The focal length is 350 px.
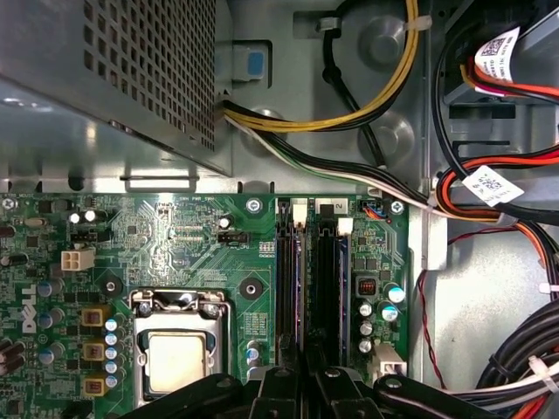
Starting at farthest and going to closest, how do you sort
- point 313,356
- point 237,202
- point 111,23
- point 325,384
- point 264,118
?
point 237,202 > point 264,118 > point 313,356 > point 325,384 > point 111,23

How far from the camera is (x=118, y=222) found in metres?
0.183

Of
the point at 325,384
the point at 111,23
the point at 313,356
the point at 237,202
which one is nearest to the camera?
the point at 111,23

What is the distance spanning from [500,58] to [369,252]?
0.322 ft

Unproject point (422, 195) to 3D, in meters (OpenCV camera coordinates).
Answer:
(0.069, -0.009, 0.166)

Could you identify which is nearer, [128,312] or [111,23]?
[111,23]

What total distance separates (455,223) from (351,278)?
67 mm

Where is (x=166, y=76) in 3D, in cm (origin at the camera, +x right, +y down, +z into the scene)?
(-3.1, -3.8, 9.5)

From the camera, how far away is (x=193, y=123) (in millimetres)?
121

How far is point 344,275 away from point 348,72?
4.26 inches

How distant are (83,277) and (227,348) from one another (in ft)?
0.282

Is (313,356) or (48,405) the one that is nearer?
(313,356)

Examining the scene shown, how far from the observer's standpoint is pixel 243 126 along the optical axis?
167 mm

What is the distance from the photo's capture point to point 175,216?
0.595 ft

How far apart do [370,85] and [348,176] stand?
0.053 metres

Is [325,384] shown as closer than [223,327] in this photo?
Yes

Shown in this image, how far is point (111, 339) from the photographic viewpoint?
0.176 m

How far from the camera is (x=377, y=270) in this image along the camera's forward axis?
175mm

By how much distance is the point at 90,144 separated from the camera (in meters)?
0.087

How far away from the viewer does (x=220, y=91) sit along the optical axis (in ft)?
0.525

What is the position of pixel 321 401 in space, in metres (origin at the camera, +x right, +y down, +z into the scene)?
(0.012, 0.052, 0.095)

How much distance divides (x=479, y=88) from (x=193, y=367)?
6.98 inches

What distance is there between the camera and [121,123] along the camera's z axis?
0.070 m
